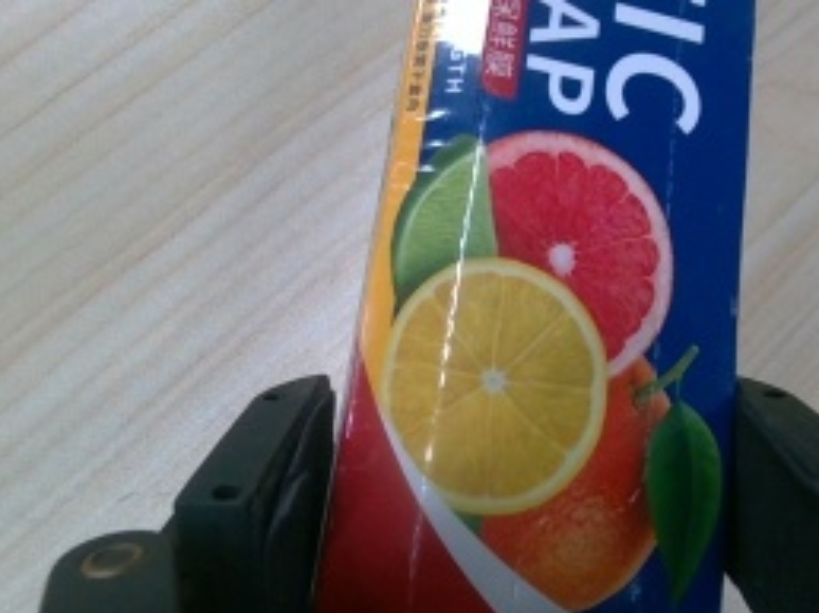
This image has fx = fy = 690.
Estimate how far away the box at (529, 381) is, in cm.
8.4
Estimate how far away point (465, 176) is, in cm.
8.6
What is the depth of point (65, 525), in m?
0.13
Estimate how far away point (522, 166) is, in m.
0.09
